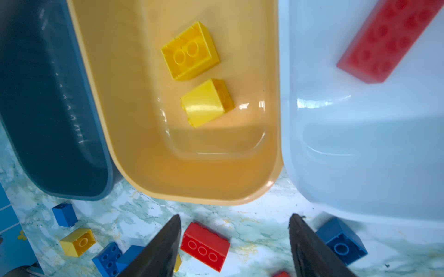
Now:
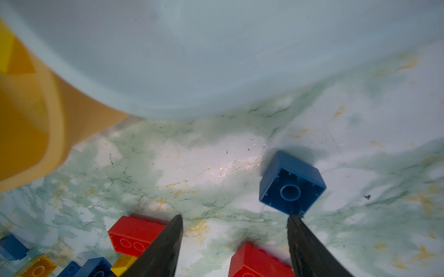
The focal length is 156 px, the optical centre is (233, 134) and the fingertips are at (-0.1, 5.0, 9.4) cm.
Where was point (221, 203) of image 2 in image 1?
[276, 237]
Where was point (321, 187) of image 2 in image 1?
[364, 252]
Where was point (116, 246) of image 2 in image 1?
[183, 245]
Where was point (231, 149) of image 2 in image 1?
[300, 204]
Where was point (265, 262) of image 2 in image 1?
out of view
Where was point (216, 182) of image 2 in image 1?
[279, 221]
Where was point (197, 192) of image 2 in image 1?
[260, 223]
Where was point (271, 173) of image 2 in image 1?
[331, 232]
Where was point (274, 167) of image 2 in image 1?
[332, 228]
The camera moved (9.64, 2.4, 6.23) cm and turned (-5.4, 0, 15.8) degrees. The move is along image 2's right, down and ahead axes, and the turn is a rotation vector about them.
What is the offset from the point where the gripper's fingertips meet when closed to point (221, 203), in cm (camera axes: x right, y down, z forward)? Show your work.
Same point in image 1: (276, 237)
Lens distortion: small
Without the rotation = (276, 237) rotated by (5.4, 0, -15.8) degrees = (297, 203)
Parallax in x = 297 − 221 = 76 px
Pixels from centre = 297 − 233 = 64 px
Depth = (focal length × move right − pixels from centre × move ahead) ÷ parallax = (156 × 9.64 − 64 × 6.23) ÷ 76 = (1503.84 − 398.72) ÷ 76 = 1105.12 ÷ 76 = 14.5 cm
Right of the camera ≈ -1.1 cm
Down from the camera ≈ 6.0 cm
From the fingertips = (right, down, depth) − fingertips = (-1.1, 6.0, 14.5) − (-0.1, 5.0, 9.4) = (-1.0, 1.0, 5.1) cm
If I closed now, would that point be between the fingertips? no
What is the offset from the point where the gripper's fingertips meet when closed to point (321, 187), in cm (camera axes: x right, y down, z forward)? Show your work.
Same point in image 1: (364, 252)
Lens distortion: small
Without the rotation = (364, 252) rotated by (5.4, 0, -15.8) degrees = (381, 194)
Parallax in x = 381 − 321 = 60 px
Pixels from centre = 381 − 233 = 148 px
Depth = (focal length × move right − pixels from centre × move ahead) ÷ parallax = (156 × 9.64 − 148 × 6.23) ÷ 60 = (1503.84 − 922.04) ÷ 60 = 581.8 ÷ 60 = 9.7 cm
Right of the camera ≈ 5.5 cm
Down from the camera ≈ 3.1 cm
From the fingertips = (right, down, depth) − fingertips = (5.5, 3.1, 9.7) − (-0.1, 5.0, 9.4) = (5.6, -1.9, 0.3) cm
If I closed now, would that point be between the fingertips? no
